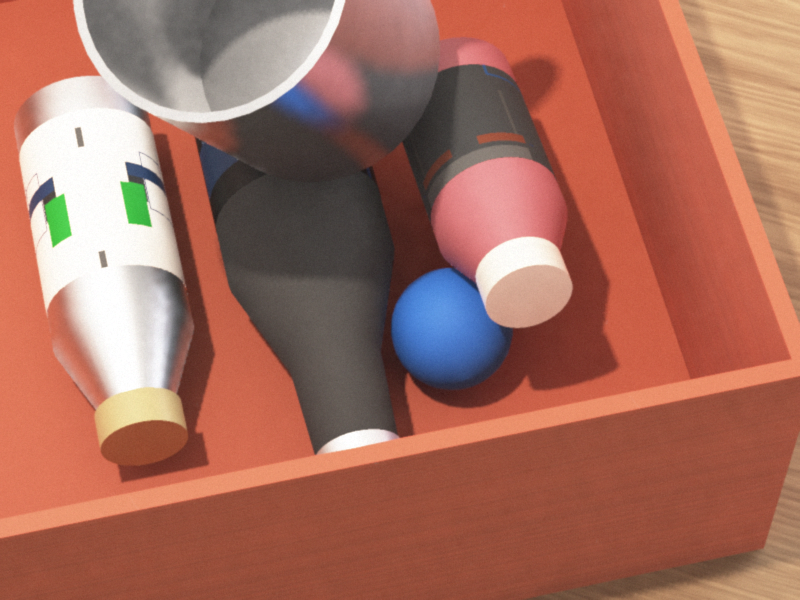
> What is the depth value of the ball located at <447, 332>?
31.4 in.
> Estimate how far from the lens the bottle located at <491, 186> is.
30.8 in.
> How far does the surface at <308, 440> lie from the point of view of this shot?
32.3 in.
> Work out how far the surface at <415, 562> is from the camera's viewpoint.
29.4 in.
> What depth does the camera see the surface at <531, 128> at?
32.0 in.
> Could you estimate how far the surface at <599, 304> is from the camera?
33.4 in.
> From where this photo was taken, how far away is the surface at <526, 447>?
27.4 in.
